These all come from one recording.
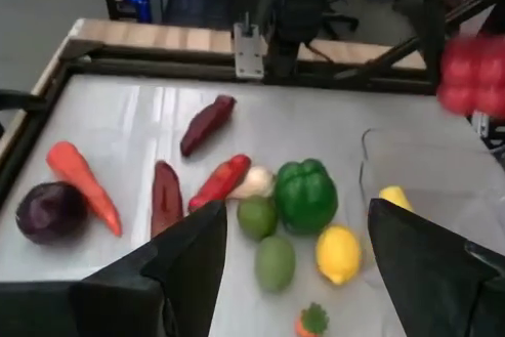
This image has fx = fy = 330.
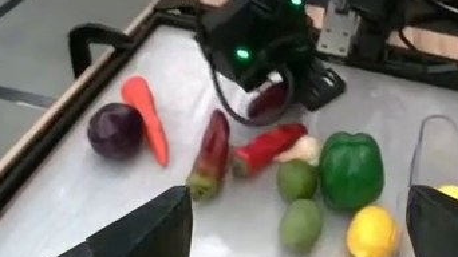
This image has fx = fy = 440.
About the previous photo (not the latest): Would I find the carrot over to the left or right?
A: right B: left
B
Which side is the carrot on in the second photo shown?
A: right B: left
B
